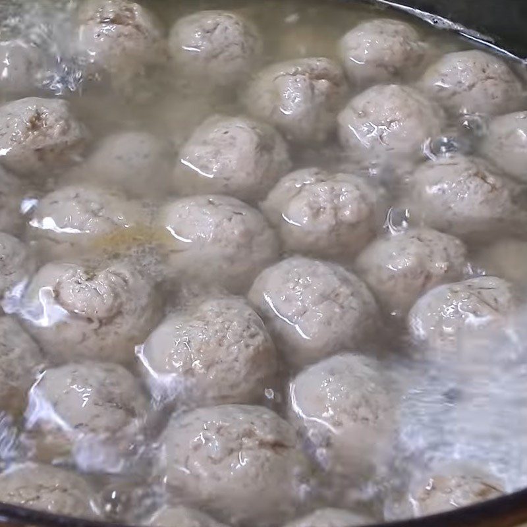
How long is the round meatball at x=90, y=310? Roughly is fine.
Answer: 4 cm
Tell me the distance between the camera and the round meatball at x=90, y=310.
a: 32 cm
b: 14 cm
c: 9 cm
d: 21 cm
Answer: a: 32 cm
